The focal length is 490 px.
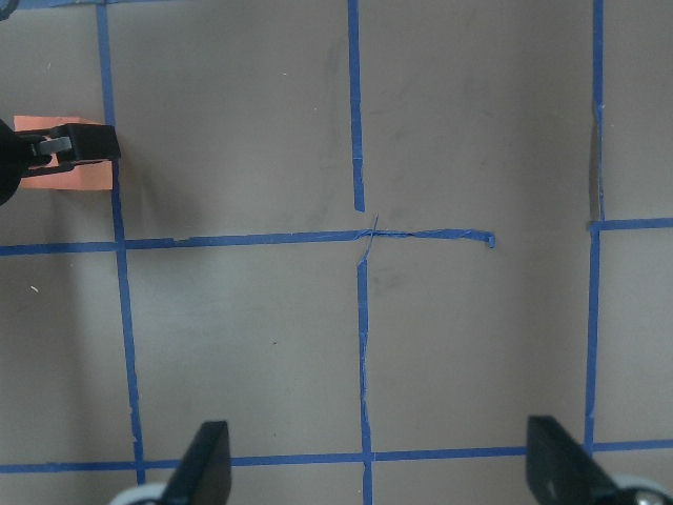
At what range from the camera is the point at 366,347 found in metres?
0.502

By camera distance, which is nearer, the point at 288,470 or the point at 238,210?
the point at 238,210

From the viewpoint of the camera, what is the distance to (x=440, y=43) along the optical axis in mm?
463

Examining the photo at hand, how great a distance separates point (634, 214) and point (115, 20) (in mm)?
539

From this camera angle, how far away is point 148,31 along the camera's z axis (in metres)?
0.464

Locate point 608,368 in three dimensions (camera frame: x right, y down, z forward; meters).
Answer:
(0.280, 0.118, 0.503)

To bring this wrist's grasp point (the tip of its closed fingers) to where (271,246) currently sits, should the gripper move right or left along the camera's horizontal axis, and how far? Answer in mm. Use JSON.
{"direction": "left", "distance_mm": 78}

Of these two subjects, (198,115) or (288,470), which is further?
(288,470)

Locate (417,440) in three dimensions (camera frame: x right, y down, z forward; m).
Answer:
(0.084, 0.196, 0.513)

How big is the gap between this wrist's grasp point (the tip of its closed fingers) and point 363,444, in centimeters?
38.2

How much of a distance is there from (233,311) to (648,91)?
1.509 ft

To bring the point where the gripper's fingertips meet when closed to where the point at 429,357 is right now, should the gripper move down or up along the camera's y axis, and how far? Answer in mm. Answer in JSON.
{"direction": "down", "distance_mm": 48}

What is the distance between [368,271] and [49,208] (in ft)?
1.063

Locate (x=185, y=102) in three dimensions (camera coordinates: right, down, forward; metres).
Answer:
(-0.147, -0.147, 0.472)

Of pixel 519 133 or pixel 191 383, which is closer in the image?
pixel 519 133

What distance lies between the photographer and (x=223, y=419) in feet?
1.678

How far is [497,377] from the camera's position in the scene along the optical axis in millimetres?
505

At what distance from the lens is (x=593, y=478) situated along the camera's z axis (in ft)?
0.364

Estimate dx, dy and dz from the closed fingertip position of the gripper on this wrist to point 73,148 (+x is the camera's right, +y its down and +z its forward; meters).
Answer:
(-0.205, -0.134, 0.194)

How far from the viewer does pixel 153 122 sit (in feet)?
1.557

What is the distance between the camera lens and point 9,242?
49.0 centimetres

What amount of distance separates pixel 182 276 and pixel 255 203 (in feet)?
0.343

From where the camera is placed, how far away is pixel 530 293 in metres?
0.494

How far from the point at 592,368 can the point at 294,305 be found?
314 millimetres

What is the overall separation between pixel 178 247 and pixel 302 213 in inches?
5.09
